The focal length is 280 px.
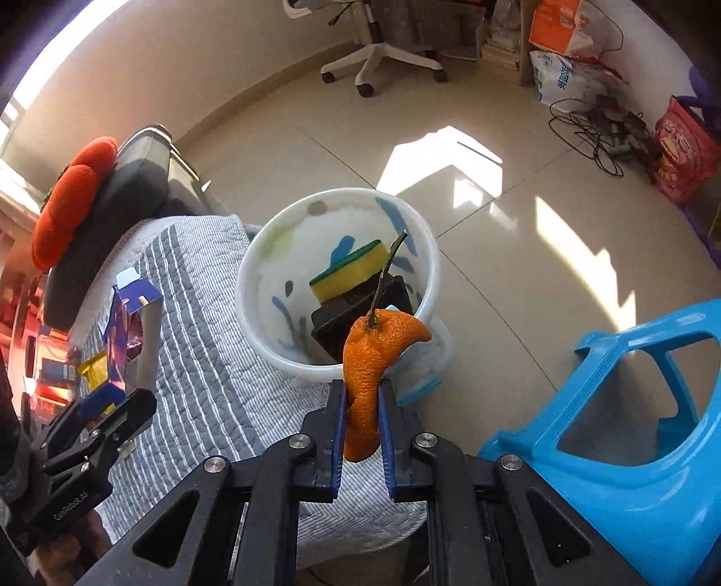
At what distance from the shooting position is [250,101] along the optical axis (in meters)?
1.08

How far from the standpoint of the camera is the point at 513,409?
0.42 metres

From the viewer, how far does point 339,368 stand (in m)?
0.20

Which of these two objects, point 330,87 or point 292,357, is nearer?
point 292,357

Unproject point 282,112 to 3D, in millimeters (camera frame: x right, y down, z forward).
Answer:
(-342, -882, 929)

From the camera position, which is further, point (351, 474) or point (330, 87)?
point (330, 87)

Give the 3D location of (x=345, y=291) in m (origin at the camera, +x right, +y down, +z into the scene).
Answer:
(-0.017, -0.027, 0.298)

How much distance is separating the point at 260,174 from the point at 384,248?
72.5cm

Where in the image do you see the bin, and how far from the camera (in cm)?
(253,289), 26.0 cm

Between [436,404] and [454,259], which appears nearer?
[436,404]

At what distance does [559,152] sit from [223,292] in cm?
92.9

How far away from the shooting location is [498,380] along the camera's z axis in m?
0.45

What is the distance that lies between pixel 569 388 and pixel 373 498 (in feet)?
1.03

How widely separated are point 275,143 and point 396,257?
846 millimetres

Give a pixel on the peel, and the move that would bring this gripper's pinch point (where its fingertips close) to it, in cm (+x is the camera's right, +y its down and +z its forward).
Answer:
(367, 374), offset (0.1, -1.2, -1.4)

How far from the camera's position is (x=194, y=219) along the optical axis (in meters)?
0.39

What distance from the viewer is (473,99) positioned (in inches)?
27.90

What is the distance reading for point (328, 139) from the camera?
2.535 feet

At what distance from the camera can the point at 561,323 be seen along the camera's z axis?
0.45 metres
